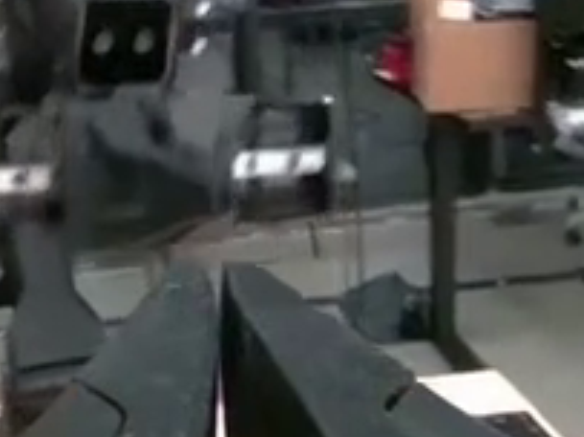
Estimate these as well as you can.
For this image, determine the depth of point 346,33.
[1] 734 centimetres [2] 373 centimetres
2
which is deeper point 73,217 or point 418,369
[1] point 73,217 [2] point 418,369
2
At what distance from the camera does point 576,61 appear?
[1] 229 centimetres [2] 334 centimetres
1
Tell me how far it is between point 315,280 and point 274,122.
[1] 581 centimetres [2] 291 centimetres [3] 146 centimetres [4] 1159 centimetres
2
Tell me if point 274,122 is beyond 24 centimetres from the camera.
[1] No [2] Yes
2
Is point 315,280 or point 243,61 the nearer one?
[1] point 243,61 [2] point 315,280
1
